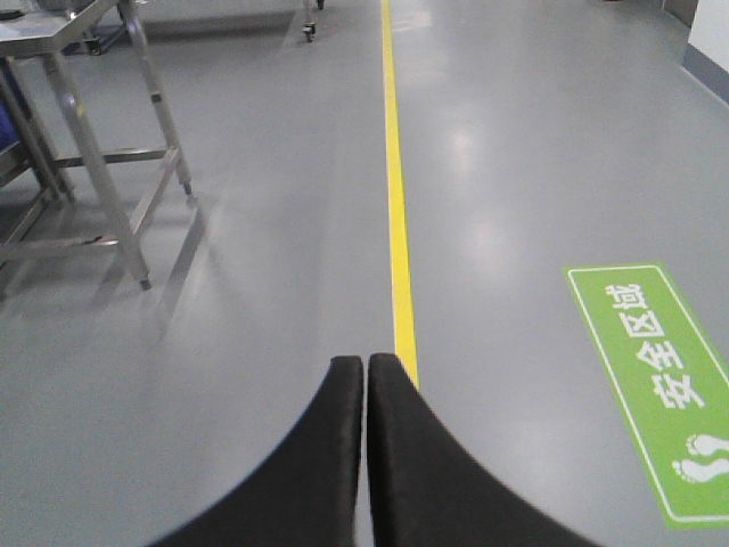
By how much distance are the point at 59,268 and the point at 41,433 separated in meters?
0.687

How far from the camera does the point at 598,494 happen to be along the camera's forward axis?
112.5 centimetres

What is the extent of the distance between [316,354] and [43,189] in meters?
1.383

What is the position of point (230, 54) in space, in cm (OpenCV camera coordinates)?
(-82.2, -124.4, 350.2)

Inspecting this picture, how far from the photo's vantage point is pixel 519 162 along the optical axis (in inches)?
86.00

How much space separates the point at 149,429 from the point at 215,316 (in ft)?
1.243

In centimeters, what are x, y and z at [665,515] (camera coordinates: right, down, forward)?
(57.8, 50.0, 108.1)

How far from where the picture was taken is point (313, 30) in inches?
140.61

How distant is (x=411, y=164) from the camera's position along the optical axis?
2.233 m

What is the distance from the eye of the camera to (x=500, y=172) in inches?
84.04

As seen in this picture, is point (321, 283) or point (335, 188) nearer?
point (321, 283)

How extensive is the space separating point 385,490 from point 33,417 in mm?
1581

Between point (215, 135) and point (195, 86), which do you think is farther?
point (195, 86)

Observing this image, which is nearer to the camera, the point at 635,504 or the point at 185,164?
the point at 635,504

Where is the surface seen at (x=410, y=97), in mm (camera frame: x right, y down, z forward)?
(232, -770, 2756)

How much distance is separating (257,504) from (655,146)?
2.467 meters

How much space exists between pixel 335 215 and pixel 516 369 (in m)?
0.877

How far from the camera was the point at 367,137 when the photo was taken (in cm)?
245.9

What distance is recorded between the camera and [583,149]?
7.281 feet

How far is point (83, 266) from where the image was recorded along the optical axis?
186.4cm

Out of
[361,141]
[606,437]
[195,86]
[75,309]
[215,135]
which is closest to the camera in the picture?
[606,437]

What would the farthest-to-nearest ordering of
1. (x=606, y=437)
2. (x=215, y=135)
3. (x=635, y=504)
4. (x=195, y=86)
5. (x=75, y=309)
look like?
(x=195, y=86), (x=215, y=135), (x=75, y=309), (x=606, y=437), (x=635, y=504)

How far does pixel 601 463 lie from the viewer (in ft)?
3.862
